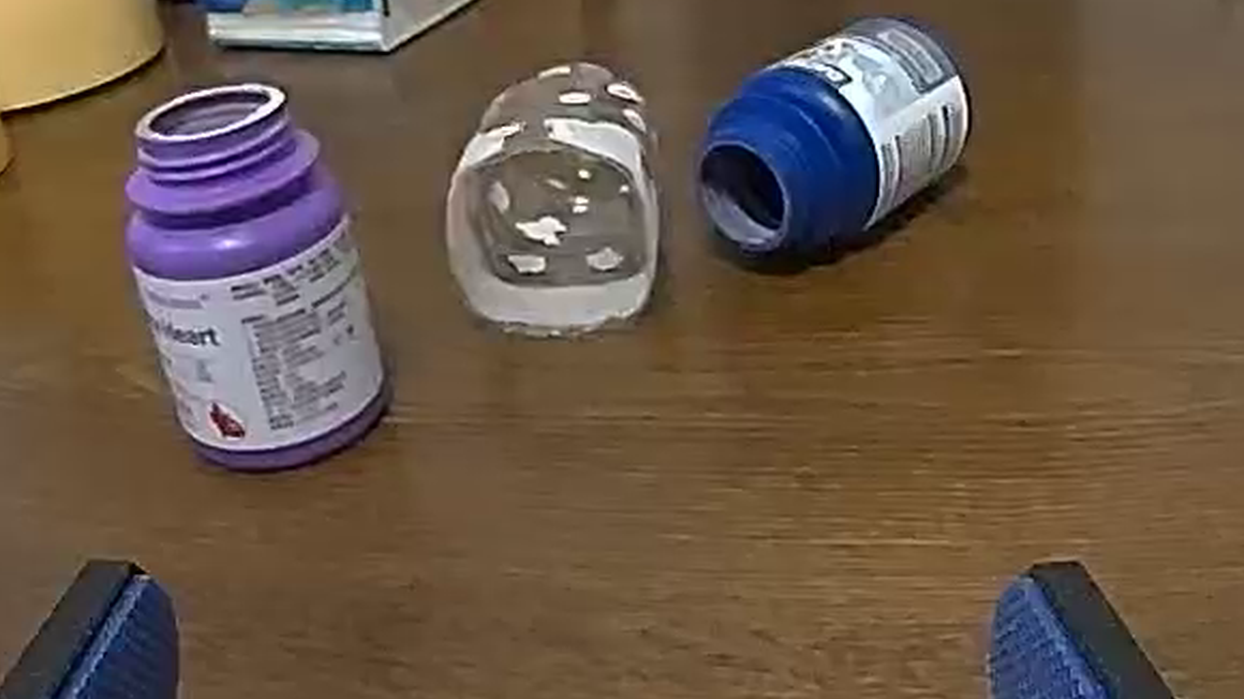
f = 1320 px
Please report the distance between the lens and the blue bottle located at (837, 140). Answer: 41.1 cm, roughly.
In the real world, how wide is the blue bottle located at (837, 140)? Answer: 6.3 cm wide.
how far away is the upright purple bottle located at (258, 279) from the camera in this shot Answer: Looks like 33.9 cm.
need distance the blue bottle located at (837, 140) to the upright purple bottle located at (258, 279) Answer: Estimated: 18.4 cm.
